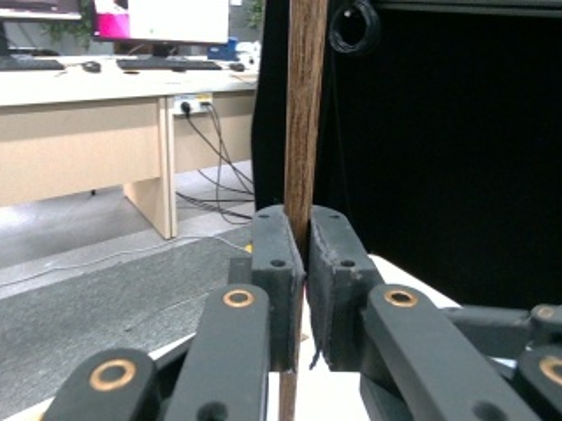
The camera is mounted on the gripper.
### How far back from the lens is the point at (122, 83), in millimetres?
1332 millimetres.

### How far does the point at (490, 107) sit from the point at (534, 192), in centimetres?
25.5 centimetres.

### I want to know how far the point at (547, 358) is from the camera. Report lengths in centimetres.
5.7 centimetres.

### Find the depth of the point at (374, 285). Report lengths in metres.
0.079 metres.

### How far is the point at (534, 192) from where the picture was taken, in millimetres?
1037 millimetres.

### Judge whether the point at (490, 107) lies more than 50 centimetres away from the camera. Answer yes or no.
Yes.

